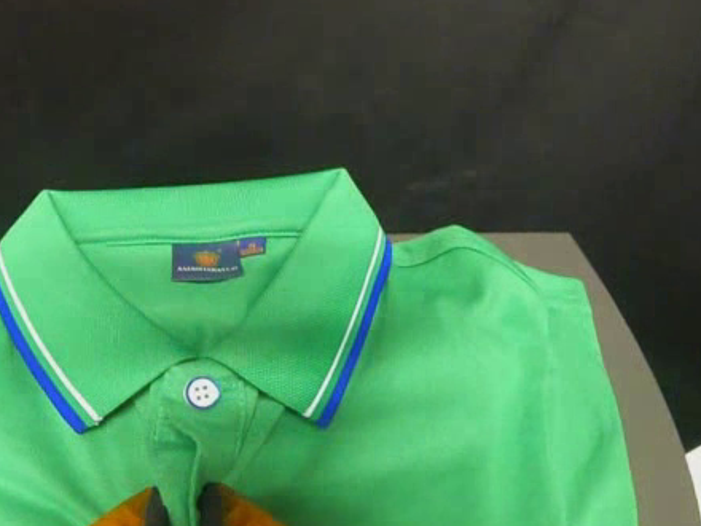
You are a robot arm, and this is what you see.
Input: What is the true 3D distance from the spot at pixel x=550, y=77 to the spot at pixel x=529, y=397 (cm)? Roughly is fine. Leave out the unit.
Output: 57
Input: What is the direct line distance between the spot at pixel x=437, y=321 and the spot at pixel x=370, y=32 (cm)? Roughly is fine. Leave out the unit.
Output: 42
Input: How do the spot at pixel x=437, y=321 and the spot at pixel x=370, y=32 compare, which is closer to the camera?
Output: spot at pixel x=437, y=321
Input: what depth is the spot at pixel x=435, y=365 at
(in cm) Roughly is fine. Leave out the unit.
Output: 19
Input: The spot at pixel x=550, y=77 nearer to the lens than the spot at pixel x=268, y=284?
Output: Nope
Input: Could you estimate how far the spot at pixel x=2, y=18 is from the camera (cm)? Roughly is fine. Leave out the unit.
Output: 36
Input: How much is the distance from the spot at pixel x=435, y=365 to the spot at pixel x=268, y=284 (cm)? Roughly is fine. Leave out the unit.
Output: 8
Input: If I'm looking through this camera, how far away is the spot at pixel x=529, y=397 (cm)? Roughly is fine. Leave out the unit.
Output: 19
